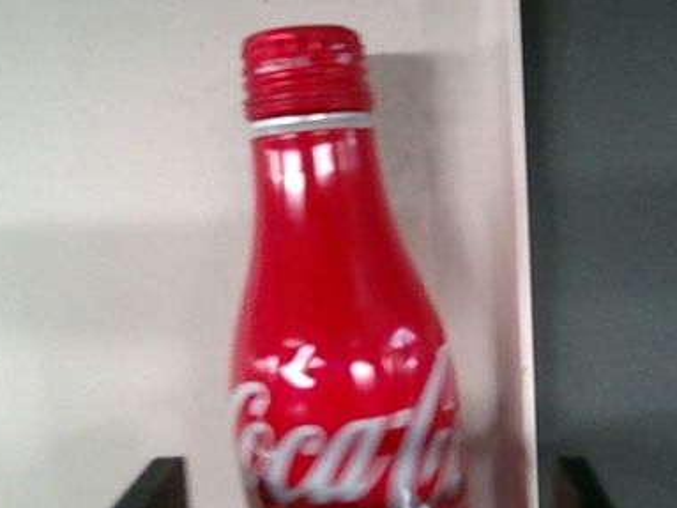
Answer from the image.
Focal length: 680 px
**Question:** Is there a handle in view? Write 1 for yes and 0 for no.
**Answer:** 0

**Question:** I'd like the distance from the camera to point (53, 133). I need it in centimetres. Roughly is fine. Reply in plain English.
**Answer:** The distance from the camera to point (53, 133) comes out to 20 cm.

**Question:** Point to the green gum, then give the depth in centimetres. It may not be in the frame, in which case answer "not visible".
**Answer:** not visible

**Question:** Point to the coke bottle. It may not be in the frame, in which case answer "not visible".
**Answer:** (347, 399)

